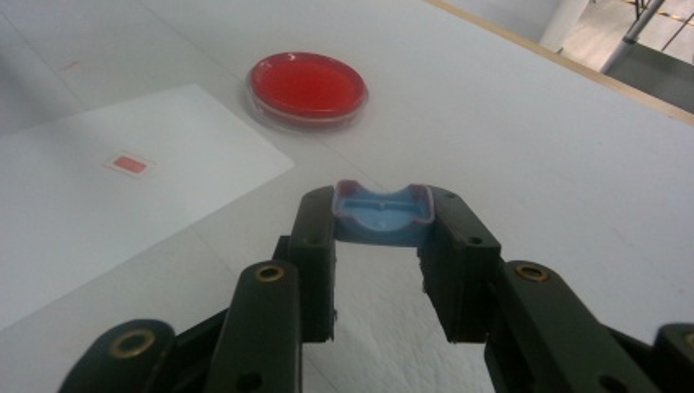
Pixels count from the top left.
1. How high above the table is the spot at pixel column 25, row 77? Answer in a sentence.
It's 0.0 cm up.
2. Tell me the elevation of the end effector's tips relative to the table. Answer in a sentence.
I'd estimate 5.2 cm.
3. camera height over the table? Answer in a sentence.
The camera is at 13.6 cm.
